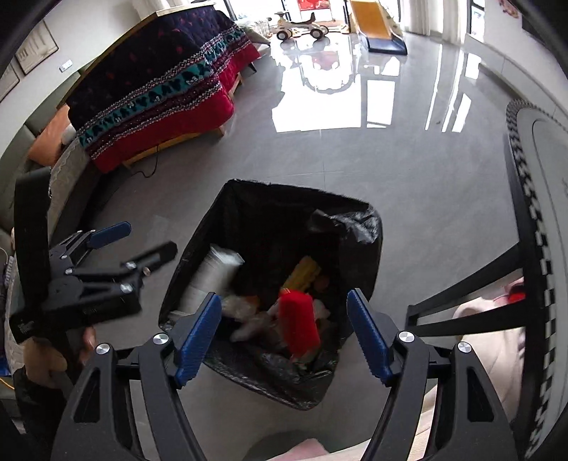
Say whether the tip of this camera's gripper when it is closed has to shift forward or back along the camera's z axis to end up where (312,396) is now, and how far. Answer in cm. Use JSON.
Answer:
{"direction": "forward", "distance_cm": 11.4}

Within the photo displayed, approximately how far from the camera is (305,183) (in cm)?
67.3

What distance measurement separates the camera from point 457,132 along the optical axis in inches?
25.70

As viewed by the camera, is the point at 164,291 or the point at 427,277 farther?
the point at 164,291

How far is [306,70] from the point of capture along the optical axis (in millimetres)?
1114

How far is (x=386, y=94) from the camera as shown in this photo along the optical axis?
842 millimetres

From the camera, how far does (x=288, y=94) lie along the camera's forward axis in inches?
38.33

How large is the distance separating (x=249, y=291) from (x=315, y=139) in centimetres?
59.2

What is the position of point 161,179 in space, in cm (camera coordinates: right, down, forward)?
(-56.7, -28.0, 86.6)

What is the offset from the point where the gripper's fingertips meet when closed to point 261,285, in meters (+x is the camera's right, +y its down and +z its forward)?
(-0.058, 0.075, 0.403)

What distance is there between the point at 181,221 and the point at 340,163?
589 mm

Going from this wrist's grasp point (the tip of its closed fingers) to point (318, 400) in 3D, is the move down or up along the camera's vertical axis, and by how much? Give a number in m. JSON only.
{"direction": "down", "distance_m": 0.187}

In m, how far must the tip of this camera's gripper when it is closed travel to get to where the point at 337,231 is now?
0.20

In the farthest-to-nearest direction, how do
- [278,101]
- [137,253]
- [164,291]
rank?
[278,101] → [137,253] → [164,291]

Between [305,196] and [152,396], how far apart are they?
386 millimetres

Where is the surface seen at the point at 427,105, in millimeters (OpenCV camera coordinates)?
(711, -670, 758)

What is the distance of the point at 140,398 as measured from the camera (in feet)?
1.54

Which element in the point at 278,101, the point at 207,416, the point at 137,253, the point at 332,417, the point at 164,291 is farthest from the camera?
the point at 278,101

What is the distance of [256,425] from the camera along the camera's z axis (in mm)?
397

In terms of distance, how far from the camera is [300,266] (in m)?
0.50

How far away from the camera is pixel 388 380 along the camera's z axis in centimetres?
5.9

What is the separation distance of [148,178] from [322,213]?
96.6 cm

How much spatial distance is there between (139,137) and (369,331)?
1.15 m

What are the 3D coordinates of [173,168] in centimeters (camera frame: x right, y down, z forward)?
(-51.7, -33.5, 88.2)

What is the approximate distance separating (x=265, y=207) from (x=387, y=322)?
1.280 feet

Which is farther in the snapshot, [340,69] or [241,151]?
[340,69]
